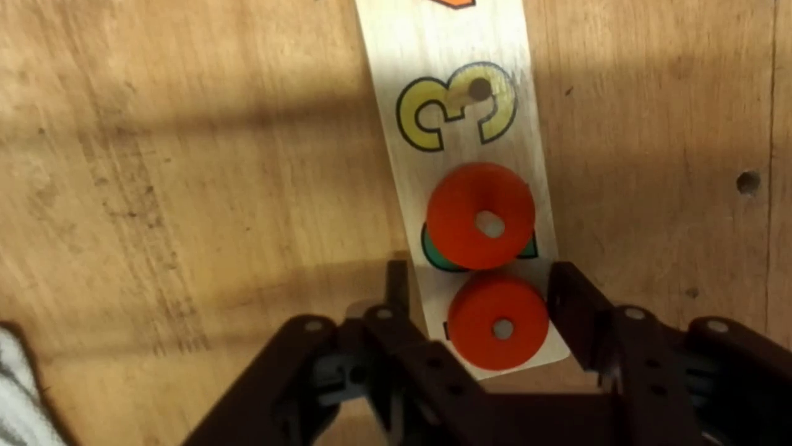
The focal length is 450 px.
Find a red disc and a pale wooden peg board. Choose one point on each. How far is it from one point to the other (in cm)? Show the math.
Red disc: at (495, 349), depth ≈ 16.1 cm
Pale wooden peg board: at (446, 36), depth ≈ 15.7 cm
Gap in the image plane ≈ 11.1 cm
Depth gap = 16.1 - 15.7 = 0.4 cm
Total distance = √(gap in the image plane² + depth gap²) = √(11.1² + 0.4²) = 11.1 cm
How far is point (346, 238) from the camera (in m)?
0.173
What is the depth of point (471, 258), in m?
0.156
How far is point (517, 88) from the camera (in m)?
0.163
